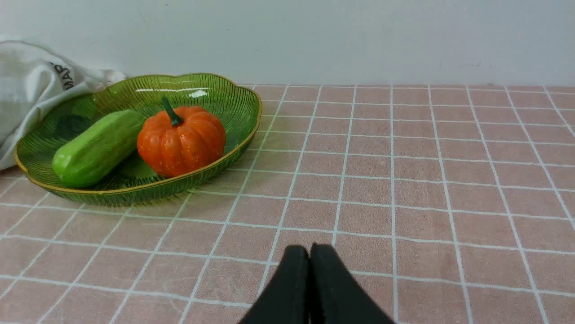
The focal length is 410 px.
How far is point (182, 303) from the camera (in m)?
0.286
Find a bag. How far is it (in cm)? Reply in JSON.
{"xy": [42, 79], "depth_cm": 46.2}
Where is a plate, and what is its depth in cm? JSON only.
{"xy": [208, 93], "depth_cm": 51.3}
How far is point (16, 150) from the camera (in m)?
0.398
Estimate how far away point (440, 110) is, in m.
0.498
